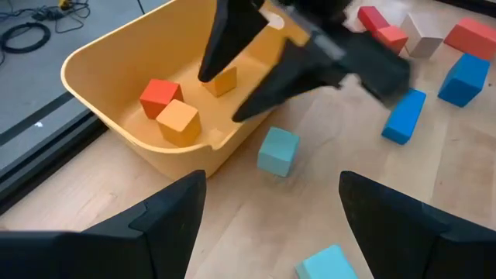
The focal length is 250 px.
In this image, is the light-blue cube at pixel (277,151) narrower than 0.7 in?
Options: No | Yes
No
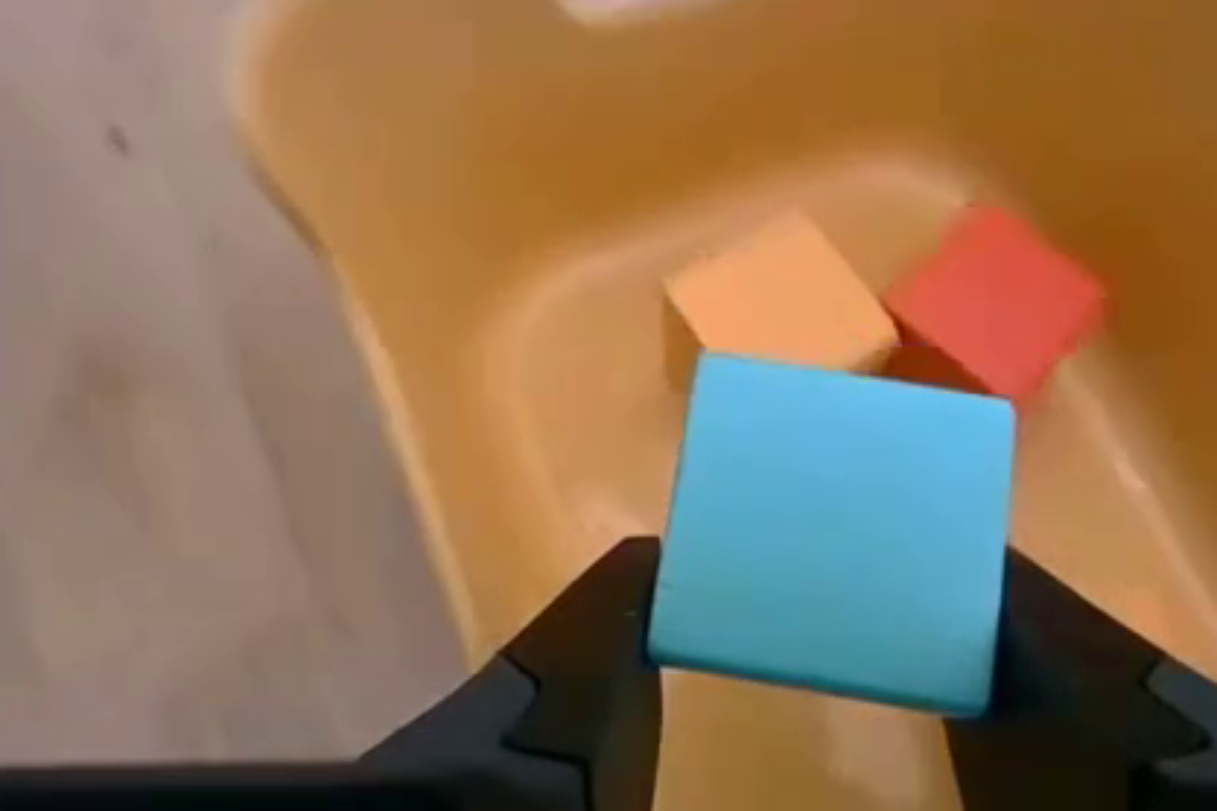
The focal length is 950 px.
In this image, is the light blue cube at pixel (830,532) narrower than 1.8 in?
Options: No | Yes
Yes
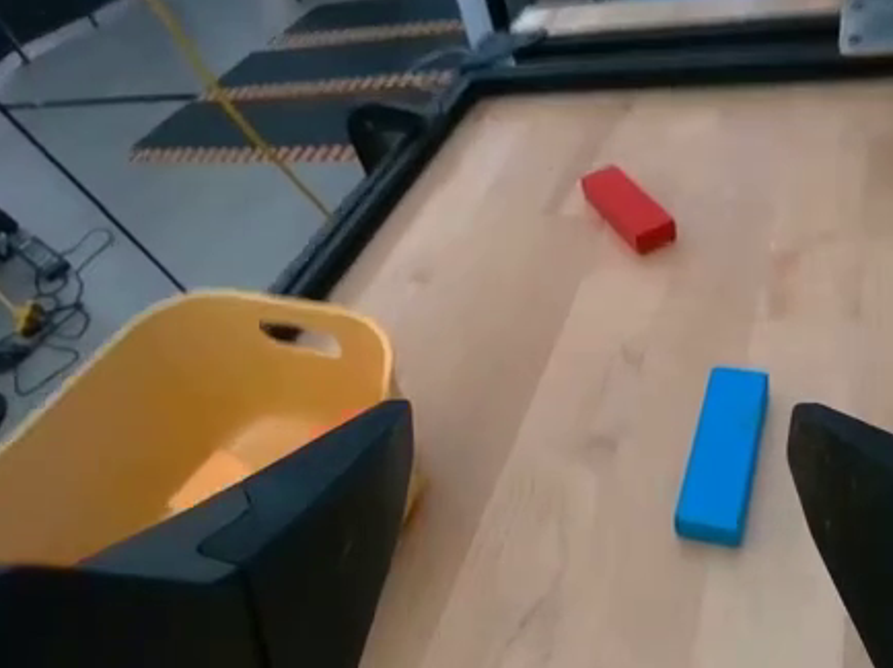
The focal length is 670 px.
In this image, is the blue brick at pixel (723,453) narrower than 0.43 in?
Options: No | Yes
No
